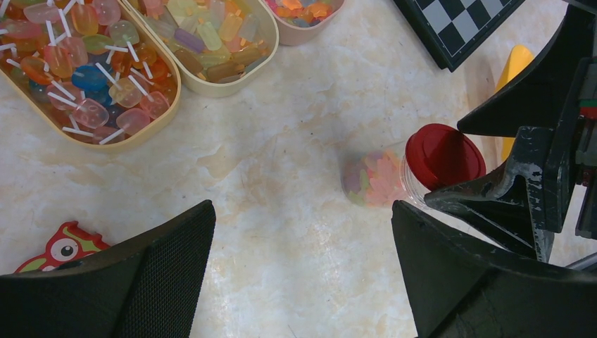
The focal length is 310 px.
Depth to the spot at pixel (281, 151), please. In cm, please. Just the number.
32.4
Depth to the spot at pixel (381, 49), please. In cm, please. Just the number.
38.4
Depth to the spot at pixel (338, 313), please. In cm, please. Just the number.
32.9
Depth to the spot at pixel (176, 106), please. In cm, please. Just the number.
25.9
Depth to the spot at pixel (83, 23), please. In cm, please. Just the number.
23.9
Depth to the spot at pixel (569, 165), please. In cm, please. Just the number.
11.9
